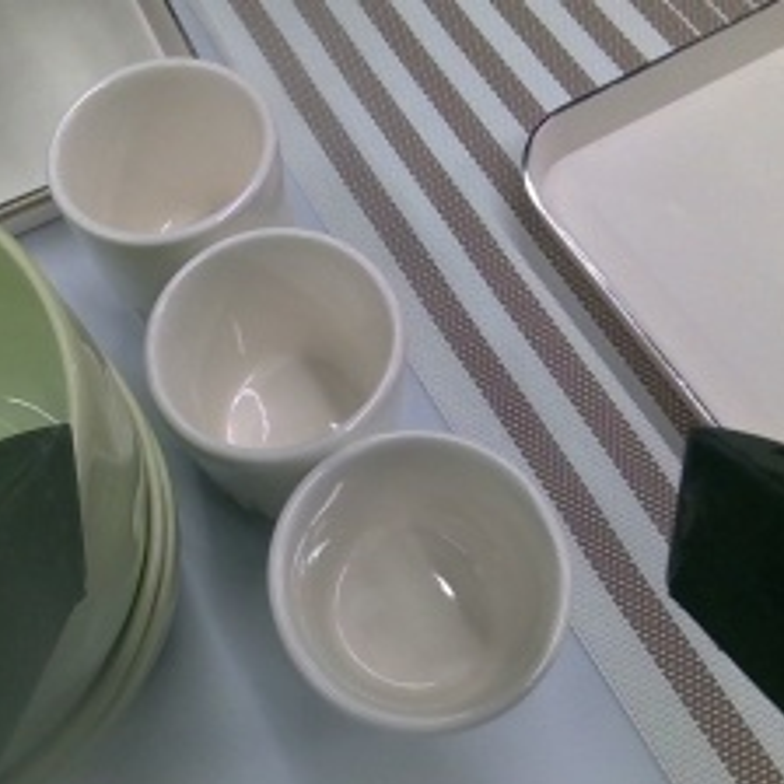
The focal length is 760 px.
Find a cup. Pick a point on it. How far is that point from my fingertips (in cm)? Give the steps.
Where the fingertips would meet: at (366, 462), depth ≈ 11.2 cm
Cup: at (166, 162), depth ≈ 24.3 cm
Ahead = object depth - fingertip depth = 24.3 - 11.2 = 13.1 cm
Right of the fingertips ≈ -5.4 cm
Down from the fingertips ≈ -8.8 cm
Distance = sqrt(ahead^2 + right^2 + down^2) = sqrt(13.1^2 + (-5.4)^2 + (-8.8)^2) = 16.7 cm
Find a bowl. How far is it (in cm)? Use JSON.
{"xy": [418, 565], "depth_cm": 21.9}
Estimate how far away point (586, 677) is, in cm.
21.0
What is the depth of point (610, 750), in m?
0.202
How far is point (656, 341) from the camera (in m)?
0.241
